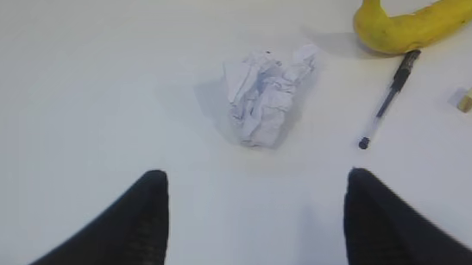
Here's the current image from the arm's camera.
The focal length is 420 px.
Question: How far away is the banana at pixel column 417, row 24 from the hand's fingertips? Reply in plain English.
Answer: About 40.1 centimetres.

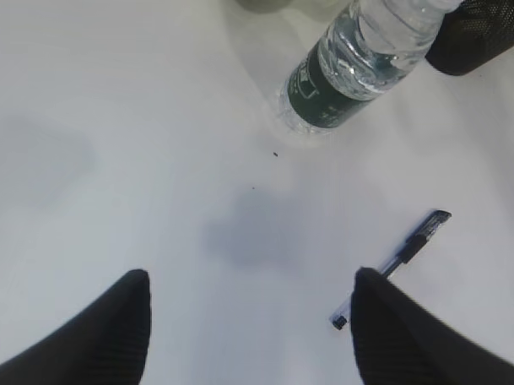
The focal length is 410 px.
Question: How far away is the bottle at pixel column 358, row 64 from the hand's fingertips? Reply in plain English.
Answer: About 18.7 centimetres.

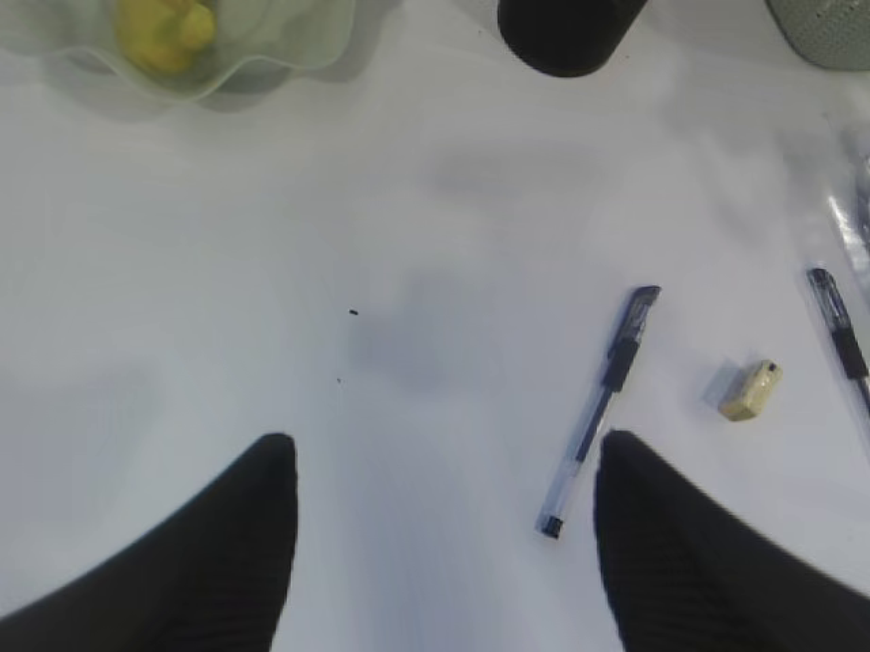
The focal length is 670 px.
Question: How far away is the pen at pixel column 597, row 409 from the hand's fingertips? Reply in plain English.
Answer: About 24.3 centimetres.

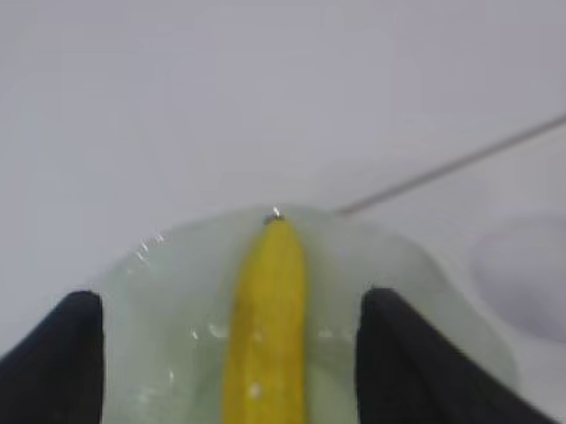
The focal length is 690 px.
Question: How far away is the banana at pixel column 265, row 406 from the hand's fingertips? Reply in plain English.
Answer: About 21.8 centimetres.

